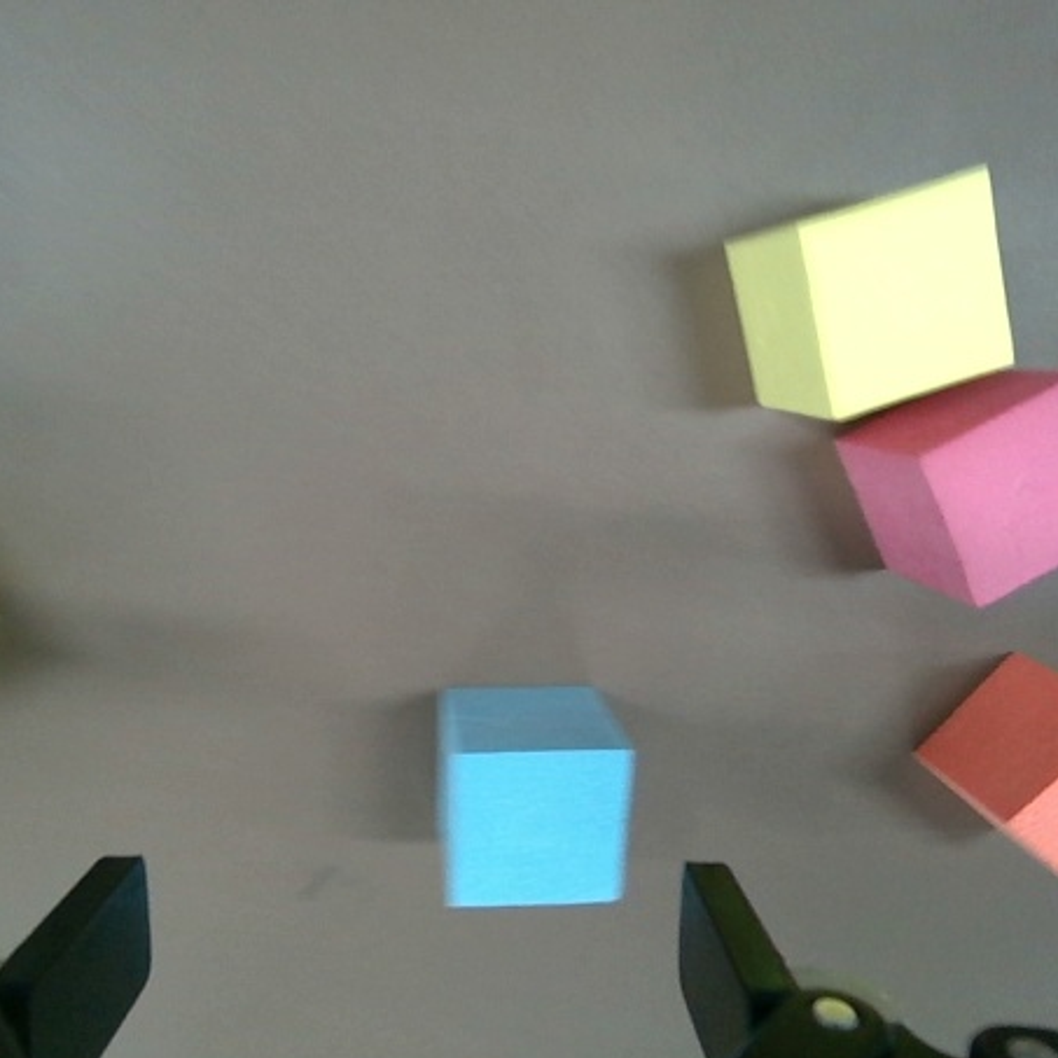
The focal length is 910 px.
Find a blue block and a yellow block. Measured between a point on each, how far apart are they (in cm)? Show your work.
Blue block: at (538, 760), depth ≈ 29.9 cm
Yellow block: at (874, 302), depth ≈ 27.2 cm
Difference in the image plane ≈ 17.5 cm
Depth difference = 29.9 - 27.2 = 2.7 cm
Straight-line distance = √(difference in the image plane² + depth difference²) = √(17.5² + 2.7²) = 17.7 cm
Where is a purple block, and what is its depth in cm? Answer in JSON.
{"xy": [984, 479], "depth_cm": 29.0}
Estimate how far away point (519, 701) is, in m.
0.345
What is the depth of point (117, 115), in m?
0.299
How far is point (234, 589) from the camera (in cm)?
34.2
